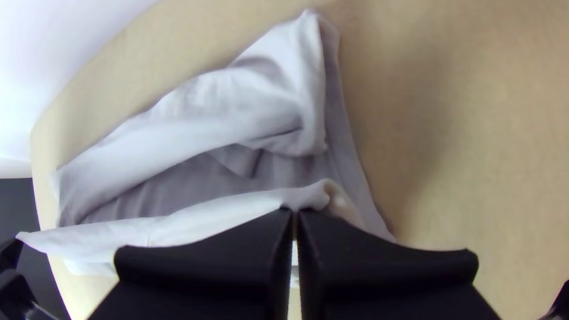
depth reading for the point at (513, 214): 15.7 cm
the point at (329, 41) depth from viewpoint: 20.6 cm
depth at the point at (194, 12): 25.9 cm
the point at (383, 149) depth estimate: 19.8 cm
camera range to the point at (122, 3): 27.4 cm
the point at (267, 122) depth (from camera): 20.5 cm
